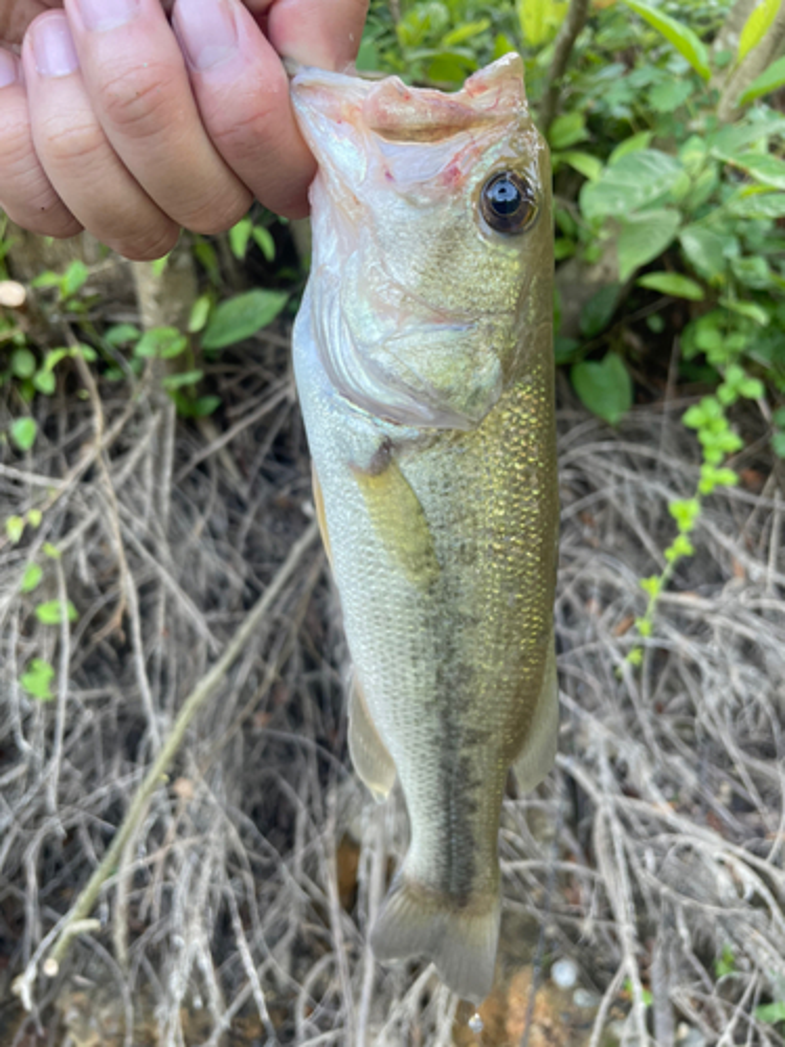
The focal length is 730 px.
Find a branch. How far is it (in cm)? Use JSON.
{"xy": [170, 752], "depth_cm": 26.0}
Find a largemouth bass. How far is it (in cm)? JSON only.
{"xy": [436, 474], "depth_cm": 16.2}
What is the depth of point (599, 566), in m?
0.311
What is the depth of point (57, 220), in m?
0.155
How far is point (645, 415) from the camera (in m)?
0.317
